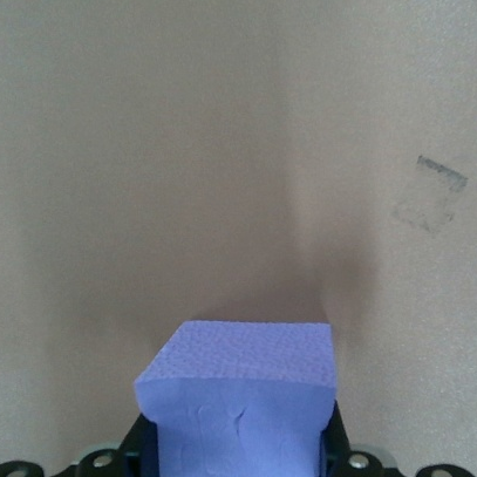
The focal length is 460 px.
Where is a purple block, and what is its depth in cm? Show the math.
Pixel: (237, 395)
Opposite edges: (158, 431), (320, 431)
Size in pixels = 320 - 158 = 162 px
Actual size ≈ 4.9 cm
Depth = focal length · actual size / size in pixels = 460 · 4.9 / 162 = 13.9 cm
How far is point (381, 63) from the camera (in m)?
0.17
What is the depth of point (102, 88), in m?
0.18
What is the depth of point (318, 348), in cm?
15.5
